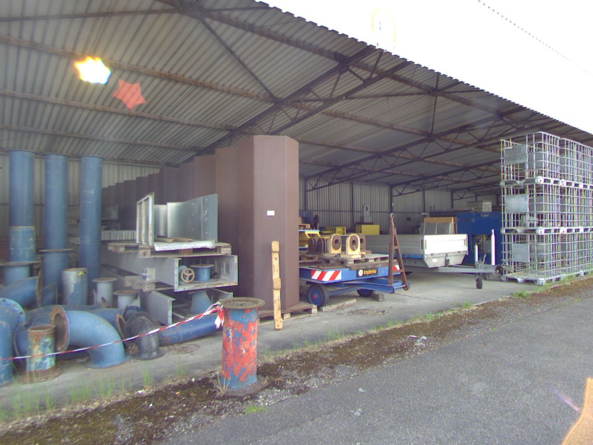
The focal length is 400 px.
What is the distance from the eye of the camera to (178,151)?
16738 millimetres

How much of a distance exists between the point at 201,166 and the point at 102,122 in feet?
23.6

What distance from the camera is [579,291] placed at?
27.3ft

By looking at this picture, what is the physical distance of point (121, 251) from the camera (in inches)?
251

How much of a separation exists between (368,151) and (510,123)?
6.03 metres

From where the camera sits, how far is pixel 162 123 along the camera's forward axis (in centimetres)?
1327

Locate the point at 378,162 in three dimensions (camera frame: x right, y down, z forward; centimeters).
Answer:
(438, -308, 2122)

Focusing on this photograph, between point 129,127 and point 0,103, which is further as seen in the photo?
point 129,127

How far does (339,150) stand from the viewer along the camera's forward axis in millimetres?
18183

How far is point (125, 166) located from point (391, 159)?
1273 cm

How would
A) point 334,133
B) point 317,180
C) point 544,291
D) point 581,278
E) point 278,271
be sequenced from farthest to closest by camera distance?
point 317,180 → point 334,133 → point 581,278 → point 544,291 → point 278,271

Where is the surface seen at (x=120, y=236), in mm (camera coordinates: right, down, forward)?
(-3508, 271, 8111)

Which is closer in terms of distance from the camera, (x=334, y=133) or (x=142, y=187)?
(x=142, y=187)

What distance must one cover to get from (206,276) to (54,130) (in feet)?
35.1

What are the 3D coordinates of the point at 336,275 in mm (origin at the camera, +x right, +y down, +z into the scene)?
(639, 821, 6446)

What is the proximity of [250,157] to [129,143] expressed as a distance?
1092 cm

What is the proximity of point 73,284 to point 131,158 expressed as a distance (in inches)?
497

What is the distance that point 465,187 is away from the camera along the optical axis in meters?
31.1

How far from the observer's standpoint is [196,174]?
303 inches

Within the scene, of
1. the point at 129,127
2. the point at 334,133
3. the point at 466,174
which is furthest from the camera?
the point at 466,174

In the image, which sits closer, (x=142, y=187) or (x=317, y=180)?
(x=142, y=187)

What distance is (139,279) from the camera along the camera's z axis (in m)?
5.81

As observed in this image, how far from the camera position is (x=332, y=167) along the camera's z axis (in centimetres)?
2160
